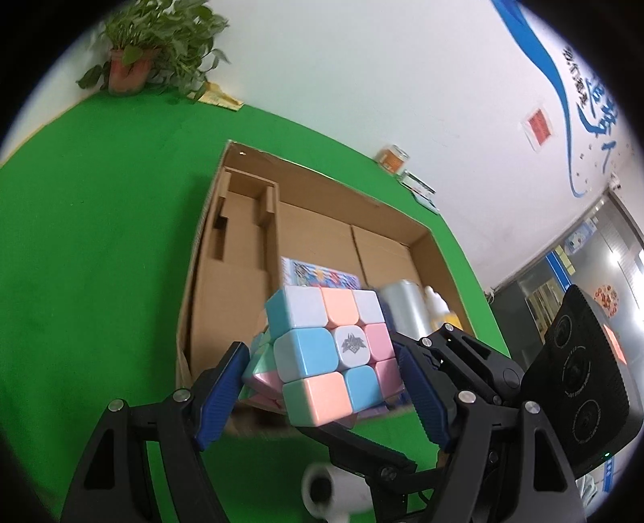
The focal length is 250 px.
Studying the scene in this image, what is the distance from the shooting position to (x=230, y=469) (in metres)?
0.167

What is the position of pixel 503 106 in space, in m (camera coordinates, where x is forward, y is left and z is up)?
(0.670, -0.795, 0.756)

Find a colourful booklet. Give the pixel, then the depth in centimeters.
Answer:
(318,278), 30.4 centimeters

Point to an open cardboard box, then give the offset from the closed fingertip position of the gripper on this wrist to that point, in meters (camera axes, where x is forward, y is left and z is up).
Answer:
(193, 282), offset (0.055, 0.107, 0.031)

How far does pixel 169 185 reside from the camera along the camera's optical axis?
1.033 feet

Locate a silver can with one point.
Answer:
(403,310)

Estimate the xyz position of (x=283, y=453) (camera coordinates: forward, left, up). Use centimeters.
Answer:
(20.3, 4.0, -17.7)

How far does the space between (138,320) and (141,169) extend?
266mm

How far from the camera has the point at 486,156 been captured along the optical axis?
904mm

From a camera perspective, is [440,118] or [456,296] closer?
[456,296]

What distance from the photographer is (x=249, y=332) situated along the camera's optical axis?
0.208 meters

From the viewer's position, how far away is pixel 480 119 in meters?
0.745

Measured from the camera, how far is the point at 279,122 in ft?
2.238

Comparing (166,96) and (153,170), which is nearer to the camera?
(153,170)

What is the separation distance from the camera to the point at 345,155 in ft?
2.545

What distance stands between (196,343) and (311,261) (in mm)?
230

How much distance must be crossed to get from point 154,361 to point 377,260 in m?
0.400

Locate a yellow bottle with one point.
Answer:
(439, 310)

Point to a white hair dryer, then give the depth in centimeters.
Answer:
(334, 491), 15.9 centimeters

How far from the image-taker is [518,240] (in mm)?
1528

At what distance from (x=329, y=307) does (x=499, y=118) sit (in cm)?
123.8

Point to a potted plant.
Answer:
(153, 48)
